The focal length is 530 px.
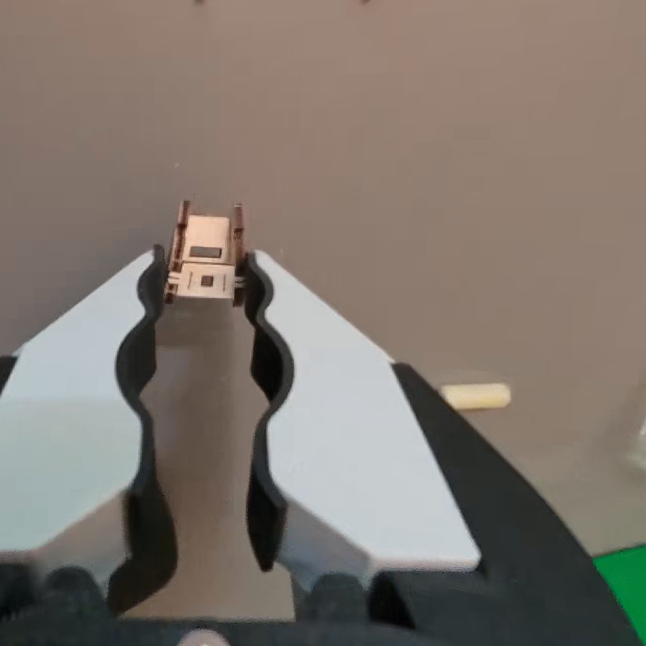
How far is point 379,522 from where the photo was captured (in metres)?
0.071

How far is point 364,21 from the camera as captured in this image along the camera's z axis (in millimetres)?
157

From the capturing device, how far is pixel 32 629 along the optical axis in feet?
0.159

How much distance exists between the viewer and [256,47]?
150 mm

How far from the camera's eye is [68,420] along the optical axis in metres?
0.075

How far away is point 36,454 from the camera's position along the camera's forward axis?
69mm

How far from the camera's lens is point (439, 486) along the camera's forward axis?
78 millimetres

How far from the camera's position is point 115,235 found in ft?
0.533

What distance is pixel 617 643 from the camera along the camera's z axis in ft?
0.215
